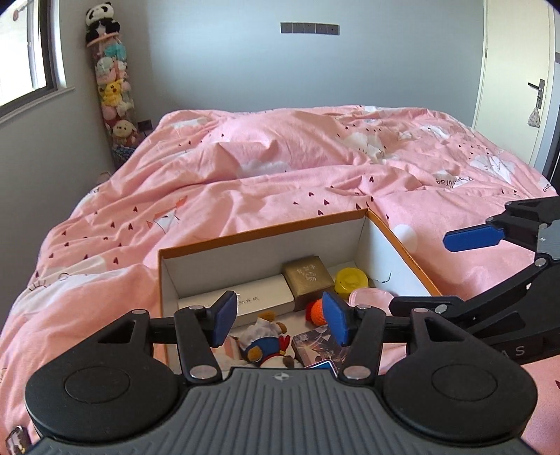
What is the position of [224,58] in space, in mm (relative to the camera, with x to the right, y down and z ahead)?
(-418, -1287, 1576)

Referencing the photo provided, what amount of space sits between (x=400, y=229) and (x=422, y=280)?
161mm

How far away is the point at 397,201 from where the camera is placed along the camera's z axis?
1.493 ft

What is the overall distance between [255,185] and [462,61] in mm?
2395

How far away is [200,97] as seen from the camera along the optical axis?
174.6cm

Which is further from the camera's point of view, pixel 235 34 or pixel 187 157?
pixel 235 34

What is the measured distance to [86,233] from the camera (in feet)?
1.413

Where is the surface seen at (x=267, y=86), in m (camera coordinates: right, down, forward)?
(-0.098, -1.108, 1.743)

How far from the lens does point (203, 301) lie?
1.111ft

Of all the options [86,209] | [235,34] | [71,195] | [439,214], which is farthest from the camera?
[235,34]

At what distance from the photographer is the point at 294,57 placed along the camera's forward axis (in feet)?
5.277

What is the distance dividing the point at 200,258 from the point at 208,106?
1863mm

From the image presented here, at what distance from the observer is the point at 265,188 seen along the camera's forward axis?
0.596 m

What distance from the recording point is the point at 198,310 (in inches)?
3.86

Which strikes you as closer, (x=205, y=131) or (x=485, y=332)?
(x=485, y=332)

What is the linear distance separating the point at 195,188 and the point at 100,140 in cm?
163.0

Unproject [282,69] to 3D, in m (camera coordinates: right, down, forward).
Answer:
(0.010, -1.218, 1.666)

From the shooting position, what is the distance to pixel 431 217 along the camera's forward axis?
39.4 cm

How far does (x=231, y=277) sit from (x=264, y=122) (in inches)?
18.67

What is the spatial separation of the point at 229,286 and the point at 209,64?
186.6 cm

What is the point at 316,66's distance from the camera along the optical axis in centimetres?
165.7

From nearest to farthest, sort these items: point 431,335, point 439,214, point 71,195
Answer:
point 431,335, point 439,214, point 71,195
